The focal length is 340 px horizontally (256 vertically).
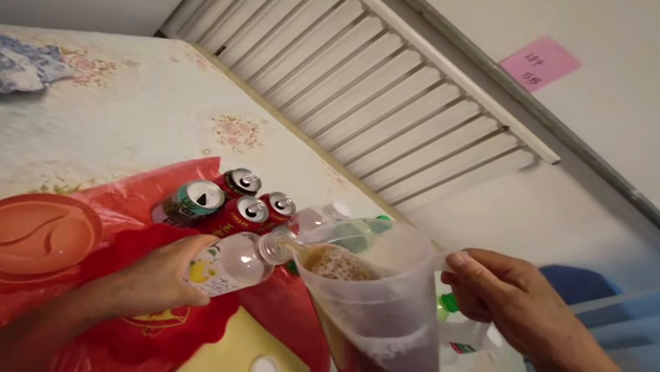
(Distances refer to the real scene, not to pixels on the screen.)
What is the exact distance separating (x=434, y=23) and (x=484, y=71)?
218 millimetres

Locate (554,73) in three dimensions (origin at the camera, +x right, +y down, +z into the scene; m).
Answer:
(0.599, -0.405, 0.913)

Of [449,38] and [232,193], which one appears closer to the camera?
[232,193]

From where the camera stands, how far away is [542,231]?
1184 mm

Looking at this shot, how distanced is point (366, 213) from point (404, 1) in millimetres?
769

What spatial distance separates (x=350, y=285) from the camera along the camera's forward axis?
317 millimetres

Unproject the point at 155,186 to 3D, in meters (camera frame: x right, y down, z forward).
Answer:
(-0.273, 0.000, 0.507)

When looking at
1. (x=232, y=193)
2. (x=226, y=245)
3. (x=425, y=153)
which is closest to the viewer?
(x=226, y=245)

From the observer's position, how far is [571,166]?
103.2 centimetres

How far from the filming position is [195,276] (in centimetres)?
35.9

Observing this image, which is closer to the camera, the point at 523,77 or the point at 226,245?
the point at 226,245

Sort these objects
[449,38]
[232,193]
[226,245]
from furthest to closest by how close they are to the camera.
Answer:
[449,38] → [232,193] → [226,245]

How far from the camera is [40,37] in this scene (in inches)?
20.33

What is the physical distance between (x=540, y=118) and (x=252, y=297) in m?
0.938

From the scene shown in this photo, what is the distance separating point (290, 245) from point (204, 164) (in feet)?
1.070

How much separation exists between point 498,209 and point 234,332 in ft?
3.263

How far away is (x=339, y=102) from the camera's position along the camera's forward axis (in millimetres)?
1036

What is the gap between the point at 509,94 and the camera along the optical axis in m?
0.917

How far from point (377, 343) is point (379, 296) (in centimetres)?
4.7

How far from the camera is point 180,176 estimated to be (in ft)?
1.794

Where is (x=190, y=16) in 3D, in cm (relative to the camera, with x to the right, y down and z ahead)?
(-45.5, -73.0, 96.8)

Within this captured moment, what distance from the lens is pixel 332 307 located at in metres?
0.321

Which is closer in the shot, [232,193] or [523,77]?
[232,193]
